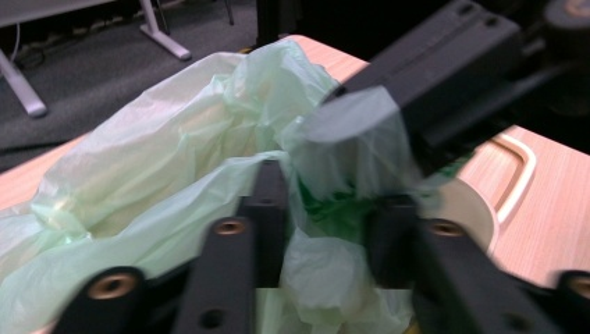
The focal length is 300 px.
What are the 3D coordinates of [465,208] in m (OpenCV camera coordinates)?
(0.084, 0.020, 0.149)

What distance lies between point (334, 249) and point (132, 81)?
5.886 ft

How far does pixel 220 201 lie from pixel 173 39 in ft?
7.02

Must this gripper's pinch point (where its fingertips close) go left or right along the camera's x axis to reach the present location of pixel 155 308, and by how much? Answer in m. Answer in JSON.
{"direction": "left", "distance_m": 0.040}

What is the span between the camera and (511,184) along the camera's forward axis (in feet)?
1.13

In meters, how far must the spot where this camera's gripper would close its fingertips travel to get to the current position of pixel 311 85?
0.05

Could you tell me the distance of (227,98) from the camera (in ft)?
0.56

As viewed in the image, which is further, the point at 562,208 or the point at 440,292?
the point at 562,208

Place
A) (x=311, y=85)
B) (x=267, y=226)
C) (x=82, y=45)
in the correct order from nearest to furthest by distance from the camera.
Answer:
(x=267, y=226)
(x=311, y=85)
(x=82, y=45)

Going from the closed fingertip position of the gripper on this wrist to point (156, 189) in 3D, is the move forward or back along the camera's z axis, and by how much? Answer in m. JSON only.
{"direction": "forward", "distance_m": 0.049}

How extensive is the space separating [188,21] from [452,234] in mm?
2439

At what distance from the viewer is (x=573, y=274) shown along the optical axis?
6.1 cm

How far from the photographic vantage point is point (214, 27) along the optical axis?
2083mm

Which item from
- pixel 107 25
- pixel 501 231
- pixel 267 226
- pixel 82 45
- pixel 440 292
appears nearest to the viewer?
pixel 440 292

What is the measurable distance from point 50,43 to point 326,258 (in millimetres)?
2378

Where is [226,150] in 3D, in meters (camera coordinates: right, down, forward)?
(-0.041, -0.010, 0.180)

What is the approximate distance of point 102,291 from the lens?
0.06 m

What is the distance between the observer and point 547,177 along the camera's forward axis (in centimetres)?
35.3

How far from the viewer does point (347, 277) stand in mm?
91

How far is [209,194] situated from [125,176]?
6.6 cm

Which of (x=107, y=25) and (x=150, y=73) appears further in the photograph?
(x=107, y=25)

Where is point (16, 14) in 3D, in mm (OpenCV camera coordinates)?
(-1292, -707, 1395)

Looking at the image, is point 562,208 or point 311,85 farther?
point 562,208

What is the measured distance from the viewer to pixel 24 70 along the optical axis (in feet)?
5.29

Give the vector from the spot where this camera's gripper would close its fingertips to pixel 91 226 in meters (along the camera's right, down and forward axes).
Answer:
(-0.101, 0.019, 0.021)

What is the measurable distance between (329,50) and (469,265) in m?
0.53

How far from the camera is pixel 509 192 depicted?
336mm
